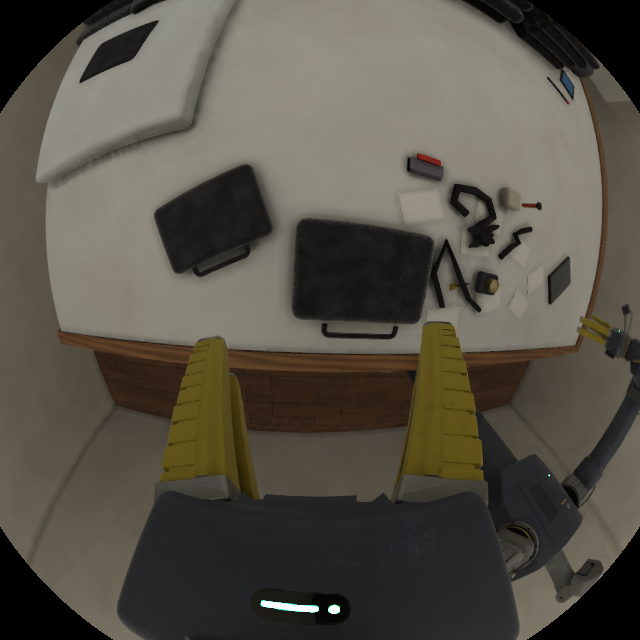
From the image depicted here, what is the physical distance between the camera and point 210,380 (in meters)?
0.095

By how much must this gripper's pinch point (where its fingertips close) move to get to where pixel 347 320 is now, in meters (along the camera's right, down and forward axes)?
(0.055, -0.024, 0.337)

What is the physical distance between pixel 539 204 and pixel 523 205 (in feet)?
0.170

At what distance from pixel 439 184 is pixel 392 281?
26.8 centimetres

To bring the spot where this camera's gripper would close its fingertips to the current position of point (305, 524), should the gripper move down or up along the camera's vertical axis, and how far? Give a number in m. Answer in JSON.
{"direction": "down", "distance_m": 0.021}

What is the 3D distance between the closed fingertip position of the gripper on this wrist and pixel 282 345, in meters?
0.401

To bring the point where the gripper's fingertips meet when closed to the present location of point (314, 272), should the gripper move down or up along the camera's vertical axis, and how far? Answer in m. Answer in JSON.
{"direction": "up", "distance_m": 0.115}

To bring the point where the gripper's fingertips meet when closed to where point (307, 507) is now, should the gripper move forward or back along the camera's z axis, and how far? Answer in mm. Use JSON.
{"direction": "back", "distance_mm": 101}

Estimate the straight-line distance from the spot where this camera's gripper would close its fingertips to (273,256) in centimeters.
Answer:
36.1

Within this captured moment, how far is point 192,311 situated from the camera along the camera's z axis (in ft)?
1.580

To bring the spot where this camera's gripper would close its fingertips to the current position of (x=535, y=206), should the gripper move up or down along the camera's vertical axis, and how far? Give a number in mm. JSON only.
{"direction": "up", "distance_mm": 296}

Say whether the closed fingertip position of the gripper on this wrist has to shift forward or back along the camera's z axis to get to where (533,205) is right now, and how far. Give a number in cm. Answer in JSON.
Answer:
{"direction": "forward", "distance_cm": 18.6}

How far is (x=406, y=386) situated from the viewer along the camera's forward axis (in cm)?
158.4

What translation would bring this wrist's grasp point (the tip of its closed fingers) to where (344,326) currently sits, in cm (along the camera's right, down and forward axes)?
(5.4, -1.0, 38.5)

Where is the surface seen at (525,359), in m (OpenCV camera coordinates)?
(0.825, 0.159, 0.652)

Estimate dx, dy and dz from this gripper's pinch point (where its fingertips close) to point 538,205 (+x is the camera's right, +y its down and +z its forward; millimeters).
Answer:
(512, -294, 170)

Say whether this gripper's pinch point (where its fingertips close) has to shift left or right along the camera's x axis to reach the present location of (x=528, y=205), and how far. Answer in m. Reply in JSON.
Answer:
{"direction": "right", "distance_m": 0.510}

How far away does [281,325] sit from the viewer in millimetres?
515

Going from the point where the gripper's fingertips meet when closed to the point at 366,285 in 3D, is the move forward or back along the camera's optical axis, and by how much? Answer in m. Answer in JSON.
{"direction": "forward", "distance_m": 0.305}

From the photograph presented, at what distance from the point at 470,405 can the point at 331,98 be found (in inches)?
22.33
